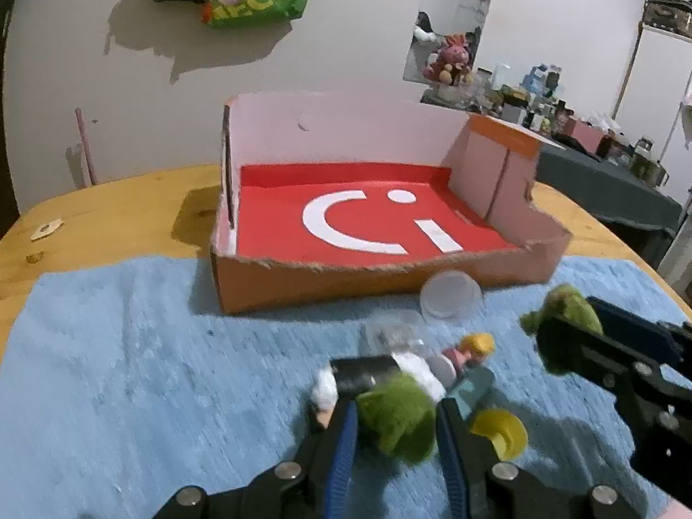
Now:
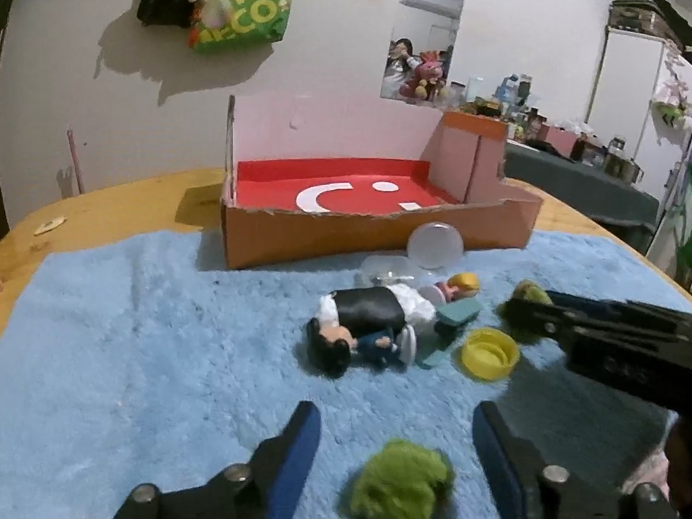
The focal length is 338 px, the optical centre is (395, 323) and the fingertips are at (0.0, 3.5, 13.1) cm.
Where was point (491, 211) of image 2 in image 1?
[514, 255]
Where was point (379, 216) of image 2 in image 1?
[389, 264]
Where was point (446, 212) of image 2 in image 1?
[465, 261]
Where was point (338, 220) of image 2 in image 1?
[341, 272]
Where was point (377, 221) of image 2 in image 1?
[387, 272]
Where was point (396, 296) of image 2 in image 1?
[402, 370]
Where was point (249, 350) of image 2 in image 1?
[244, 428]
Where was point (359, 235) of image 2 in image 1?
[366, 283]
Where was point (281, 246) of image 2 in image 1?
[279, 295]
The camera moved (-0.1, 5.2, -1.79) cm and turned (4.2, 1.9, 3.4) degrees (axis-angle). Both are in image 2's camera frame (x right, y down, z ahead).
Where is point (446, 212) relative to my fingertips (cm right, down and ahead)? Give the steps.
Same point in image 1: (465, 261)
Lens distortion: small
With the camera's turn undone = (465, 261) rotated by (-4.2, -1.9, -3.4) degrees = (450, 283)
Disparity in y = 283 - 212 = 71 px
Pixels from centre = 283 - 323 = -40 px
Depth = (focal length * move down - pixels from centre * move ahead) / disparity = (338 * 5.2 - (-40) * (-1.79)) / 71 = (1757.6 - 71.6) / 71 = 1686 / 71 = 23.7 cm
Right of the camera: about 3.8 cm
Down from the camera: about -8.3 cm
Offset = (right, down, depth) - fingertips = (3.8, -8.3, 23.7) - (0.0, 3.5, 13.1) = (3.8, -11.8, 10.6) cm
Between the fingers? no
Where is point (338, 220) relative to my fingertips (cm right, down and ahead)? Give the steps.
Same point in image 1: (341, 272)
Lens distortion: small
With the camera's turn undone = (341, 272) rotated by (-4.2, -1.9, -3.4) degrees = (328, 300)
Disparity in y = 300 - 220 = 80 px
Pixels from centre = 300 - 323 = -23 px
Depth = (focal length * move down - pixels from centre * move ahead) / disparity = (338 * 5.2 - (-23) * (-1.79)) / 80 = (1757.6 - 41.17) / 80 = 1716.43 / 80 = 21.5 cm
Right of the camera: about -3.8 cm
Down from the camera: about -6.9 cm
Offset = (right, down, depth) - fingertips = (-3.8, -6.9, 21.5) - (0.0, 3.5, 13.1) = (-3.8, -10.4, 8.4) cm
Between the fingers? no
